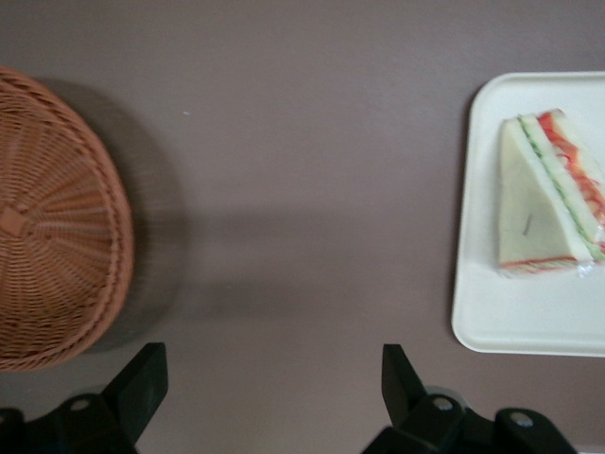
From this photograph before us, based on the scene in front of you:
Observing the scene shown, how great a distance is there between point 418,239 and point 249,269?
0.570ft

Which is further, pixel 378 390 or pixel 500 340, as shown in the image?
pixel 378 390

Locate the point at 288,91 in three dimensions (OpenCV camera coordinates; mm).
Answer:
(-15, -132, 343)

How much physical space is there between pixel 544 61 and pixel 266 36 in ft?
0.816

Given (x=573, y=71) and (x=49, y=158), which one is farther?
(x=49, y=158)

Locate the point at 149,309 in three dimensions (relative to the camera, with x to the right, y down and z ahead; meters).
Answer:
(-0.170, 0.085, 0.399)

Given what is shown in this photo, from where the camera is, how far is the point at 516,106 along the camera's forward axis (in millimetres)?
328

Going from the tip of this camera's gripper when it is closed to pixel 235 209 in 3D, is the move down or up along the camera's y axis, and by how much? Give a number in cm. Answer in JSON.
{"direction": "up", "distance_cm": 7.5}

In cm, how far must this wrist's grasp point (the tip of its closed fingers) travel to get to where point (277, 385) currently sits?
27.1

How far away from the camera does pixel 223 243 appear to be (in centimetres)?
37.8

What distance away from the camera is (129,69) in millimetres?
350

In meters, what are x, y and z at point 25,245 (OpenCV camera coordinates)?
(-0.291, 0.014, 0.379)

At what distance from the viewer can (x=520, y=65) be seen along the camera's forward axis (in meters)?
0.322

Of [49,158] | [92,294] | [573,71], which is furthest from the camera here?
[92,294]

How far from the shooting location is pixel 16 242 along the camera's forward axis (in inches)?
14.93

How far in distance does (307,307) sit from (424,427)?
29.4 cm

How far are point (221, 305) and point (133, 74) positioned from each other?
24.7 cm

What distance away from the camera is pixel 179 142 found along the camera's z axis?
36.0 centimetres

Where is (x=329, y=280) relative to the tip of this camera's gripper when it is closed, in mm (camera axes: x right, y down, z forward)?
(37, -3, 214)

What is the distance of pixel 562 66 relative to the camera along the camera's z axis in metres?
0.320

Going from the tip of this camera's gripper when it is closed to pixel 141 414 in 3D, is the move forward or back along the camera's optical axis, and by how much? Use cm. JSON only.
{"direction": "back", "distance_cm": 3.8}

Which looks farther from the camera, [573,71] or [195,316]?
[195,316]

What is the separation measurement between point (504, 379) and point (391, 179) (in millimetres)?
244

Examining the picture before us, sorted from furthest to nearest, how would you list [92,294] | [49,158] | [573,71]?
1. [92,294]
2. [49,158]
3. [573,71]

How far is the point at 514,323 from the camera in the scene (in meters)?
0.367

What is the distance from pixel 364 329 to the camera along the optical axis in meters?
0.385

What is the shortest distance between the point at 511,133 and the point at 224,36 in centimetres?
27.3
